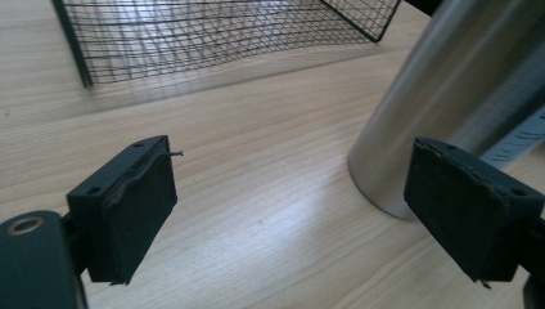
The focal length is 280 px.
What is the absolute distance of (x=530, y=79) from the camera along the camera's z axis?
0.126 m

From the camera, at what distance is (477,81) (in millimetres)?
138

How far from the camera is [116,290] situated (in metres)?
0.163

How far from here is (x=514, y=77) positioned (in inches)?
5.07

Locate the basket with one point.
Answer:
(193, 32)

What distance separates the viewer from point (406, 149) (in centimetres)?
18.0

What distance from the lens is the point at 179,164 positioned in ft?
0.743

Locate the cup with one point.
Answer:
(450,84)

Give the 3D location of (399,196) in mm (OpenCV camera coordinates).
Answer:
(92, 30, 203)

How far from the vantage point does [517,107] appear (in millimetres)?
136

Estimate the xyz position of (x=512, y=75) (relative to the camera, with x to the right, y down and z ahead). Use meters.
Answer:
(0.112, -0.037, 0.129)

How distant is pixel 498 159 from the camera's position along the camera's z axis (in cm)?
15.9
